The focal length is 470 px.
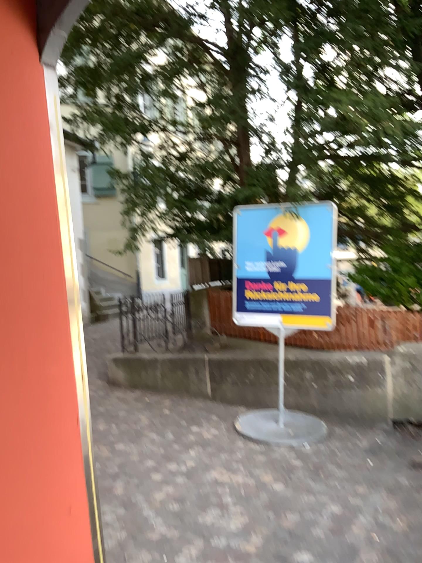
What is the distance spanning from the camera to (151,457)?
13.6 feet

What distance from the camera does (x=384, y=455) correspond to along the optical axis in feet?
13.6

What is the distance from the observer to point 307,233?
4.68m

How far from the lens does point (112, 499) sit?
11.1ft

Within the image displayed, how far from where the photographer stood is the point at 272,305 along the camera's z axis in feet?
15.8

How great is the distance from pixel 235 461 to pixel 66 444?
3382 mm

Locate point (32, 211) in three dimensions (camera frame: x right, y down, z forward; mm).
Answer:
(-338, -130, 891)

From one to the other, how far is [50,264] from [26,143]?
0.23m

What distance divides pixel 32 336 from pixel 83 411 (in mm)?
196

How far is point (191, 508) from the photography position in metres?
3.21

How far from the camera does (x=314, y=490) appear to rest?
3449 millimetres

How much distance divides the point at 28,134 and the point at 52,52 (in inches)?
7.3

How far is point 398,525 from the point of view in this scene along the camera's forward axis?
289cm

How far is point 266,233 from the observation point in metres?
4.81

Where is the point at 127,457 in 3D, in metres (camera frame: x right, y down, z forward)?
(-0.74, 1.56, 4.16)

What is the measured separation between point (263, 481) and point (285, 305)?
1749 mm

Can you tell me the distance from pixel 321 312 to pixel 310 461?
4.66 feet

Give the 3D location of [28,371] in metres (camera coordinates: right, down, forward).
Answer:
(-0.34, 0.17, 0.87)
